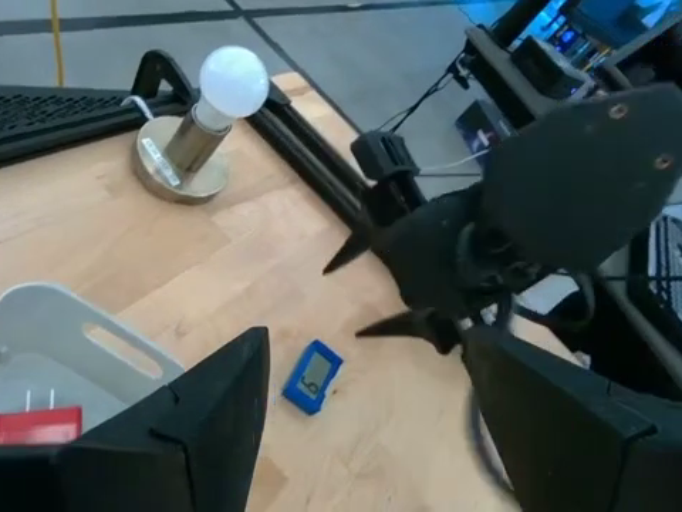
The camera sees point (316,293) at a depth of 19 in.
Point (149,39) lies at roughly 78 in from the camera.
The estimated depth of point (36,342) from the camera is 12 in.
